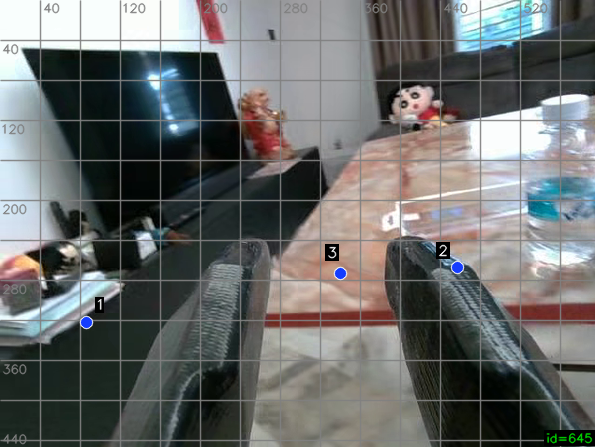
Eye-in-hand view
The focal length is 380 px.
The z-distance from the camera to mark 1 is 87 centimeters.
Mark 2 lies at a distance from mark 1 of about 98 centimeters.
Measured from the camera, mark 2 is 7 centimeters away.
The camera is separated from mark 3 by 47 centimeters.
